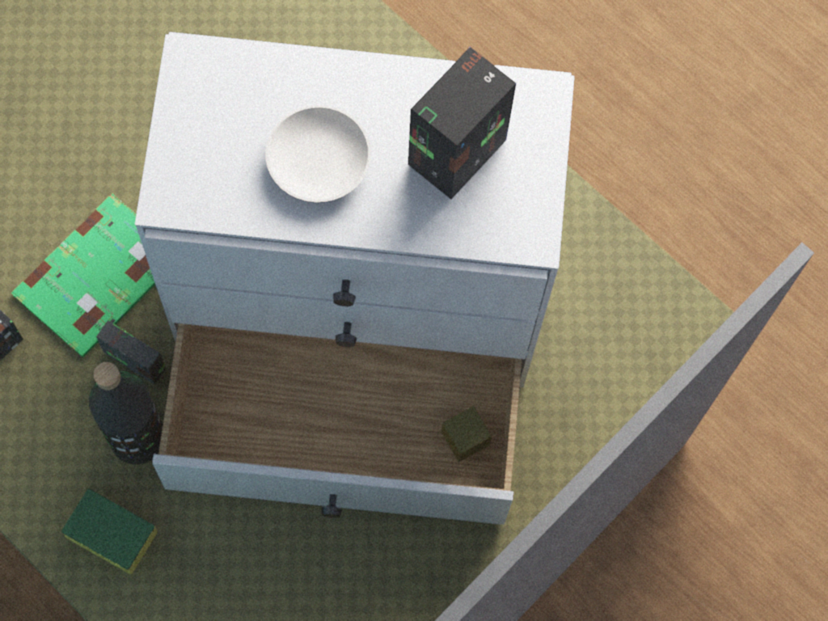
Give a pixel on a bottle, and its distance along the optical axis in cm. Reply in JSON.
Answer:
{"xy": [125, 414], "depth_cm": 221.6}

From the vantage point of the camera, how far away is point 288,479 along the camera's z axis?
7.426 ft

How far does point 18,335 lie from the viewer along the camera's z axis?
2437mm

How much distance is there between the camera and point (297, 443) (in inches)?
95.03

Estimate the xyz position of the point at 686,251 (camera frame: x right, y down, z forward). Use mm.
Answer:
(491, -106, 3220)

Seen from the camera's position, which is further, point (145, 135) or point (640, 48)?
point (640, 48)

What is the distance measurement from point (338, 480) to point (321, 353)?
0.259 meters

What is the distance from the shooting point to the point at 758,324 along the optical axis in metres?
2.353

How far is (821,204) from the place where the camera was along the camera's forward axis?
3.256 metres

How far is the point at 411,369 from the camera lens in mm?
2451

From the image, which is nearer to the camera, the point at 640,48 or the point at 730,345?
the point at 730,345

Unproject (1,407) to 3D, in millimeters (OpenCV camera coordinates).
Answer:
(-563, 133, 2431)

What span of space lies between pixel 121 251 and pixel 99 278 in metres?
0.050

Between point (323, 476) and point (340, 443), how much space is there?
0.549ft

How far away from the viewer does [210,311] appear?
2241 millimetres

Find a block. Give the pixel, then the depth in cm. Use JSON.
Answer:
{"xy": [466, 433], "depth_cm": 237.3}

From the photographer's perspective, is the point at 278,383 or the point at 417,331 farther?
the point at 278,383

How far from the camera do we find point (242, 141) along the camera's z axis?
2.042 metres

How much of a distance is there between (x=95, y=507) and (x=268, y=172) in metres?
0.583
